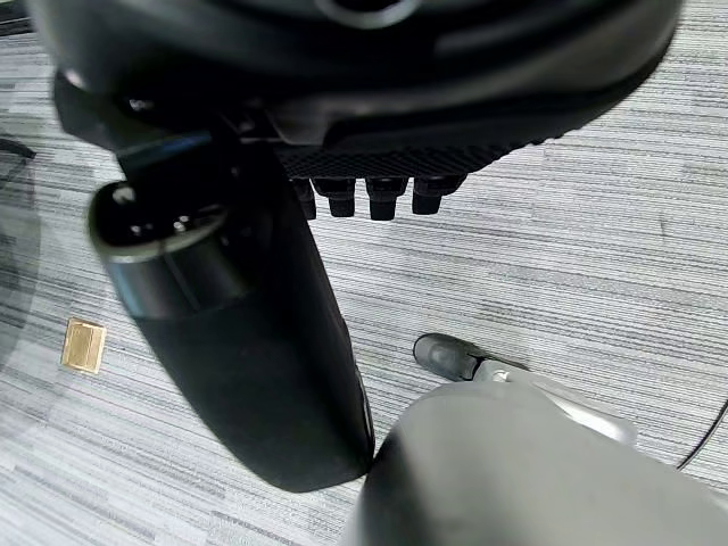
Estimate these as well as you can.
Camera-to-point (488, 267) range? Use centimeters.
60.1
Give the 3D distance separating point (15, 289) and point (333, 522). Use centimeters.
101.5
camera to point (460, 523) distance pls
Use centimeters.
8.3
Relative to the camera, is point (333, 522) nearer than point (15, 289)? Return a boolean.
true
